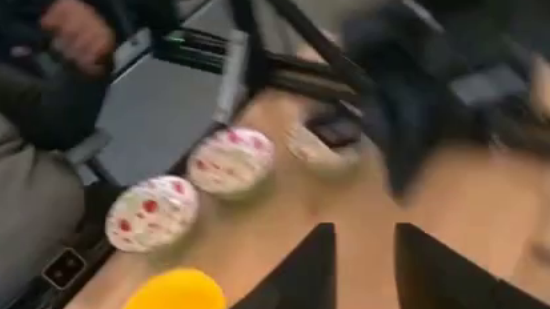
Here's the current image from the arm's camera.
Comparing how far the spot at (313, 260) and the spot at (494, 259) are from the camera, the nearer is the spot at (313, 260).
The distance from the camera to the spot at (457, 257) comes out to 3.1 inches.
From where the picture was taken, the spot at (474, 217) is about 18.4 inches away.
